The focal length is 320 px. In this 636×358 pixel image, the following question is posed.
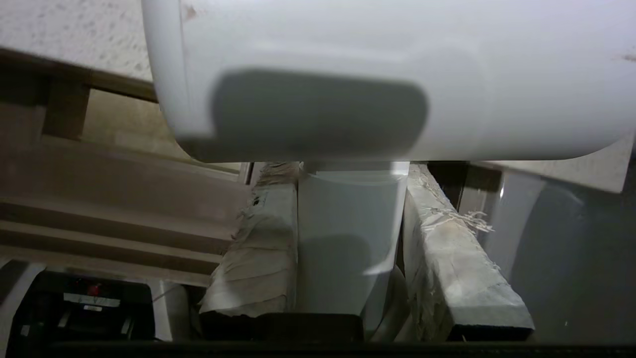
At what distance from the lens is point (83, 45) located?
19.6 cm

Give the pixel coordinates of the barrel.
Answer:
(398, 74)

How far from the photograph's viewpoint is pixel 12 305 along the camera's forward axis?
2.242ft

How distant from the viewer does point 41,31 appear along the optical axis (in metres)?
0.193

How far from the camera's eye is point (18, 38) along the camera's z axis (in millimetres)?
191
